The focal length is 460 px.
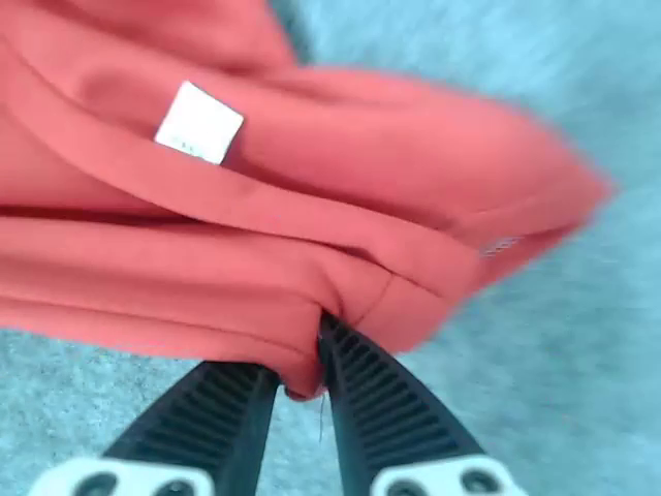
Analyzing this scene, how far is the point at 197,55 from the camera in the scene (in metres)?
0.12

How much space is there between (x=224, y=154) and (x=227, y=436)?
0.07 m

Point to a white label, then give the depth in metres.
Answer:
(198, 122), 0.123 metres

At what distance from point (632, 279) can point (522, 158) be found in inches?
2.80

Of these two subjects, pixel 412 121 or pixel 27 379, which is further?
pixel 27 379

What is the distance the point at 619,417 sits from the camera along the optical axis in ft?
0.60

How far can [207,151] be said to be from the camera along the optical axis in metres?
0.13

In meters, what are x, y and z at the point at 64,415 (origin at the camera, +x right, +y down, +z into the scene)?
(-0.096, 0.058, 0.162)

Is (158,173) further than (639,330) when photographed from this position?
No

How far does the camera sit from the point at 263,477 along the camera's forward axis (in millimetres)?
176

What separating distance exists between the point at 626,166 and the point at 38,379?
20.8cm

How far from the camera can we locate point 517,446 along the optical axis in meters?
0.18

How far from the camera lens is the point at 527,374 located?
0.17 meters

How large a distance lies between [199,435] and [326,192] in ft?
0.25

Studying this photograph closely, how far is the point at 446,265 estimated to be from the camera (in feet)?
0.46

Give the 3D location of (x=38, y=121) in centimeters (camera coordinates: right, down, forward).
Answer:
(-7.7, -3.3, 12.0)

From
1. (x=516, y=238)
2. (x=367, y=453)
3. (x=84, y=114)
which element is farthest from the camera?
(x=516, y=238)

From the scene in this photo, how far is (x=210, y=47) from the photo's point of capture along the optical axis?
12.4cm
